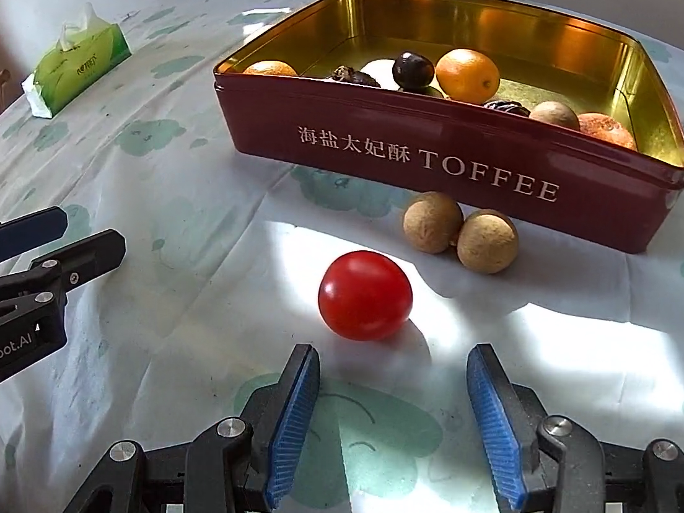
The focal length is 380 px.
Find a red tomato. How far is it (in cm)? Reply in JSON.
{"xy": [365, 295], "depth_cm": 11.8}
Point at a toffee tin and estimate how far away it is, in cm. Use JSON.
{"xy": [455, 165], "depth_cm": 15.7}
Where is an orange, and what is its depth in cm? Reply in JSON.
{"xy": [468, 76], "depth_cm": 19.9}
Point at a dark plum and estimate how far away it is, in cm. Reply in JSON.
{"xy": [413, 70], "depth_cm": 22.0}
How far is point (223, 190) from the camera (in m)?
0.184
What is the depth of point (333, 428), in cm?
11.5
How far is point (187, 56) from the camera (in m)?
0.315
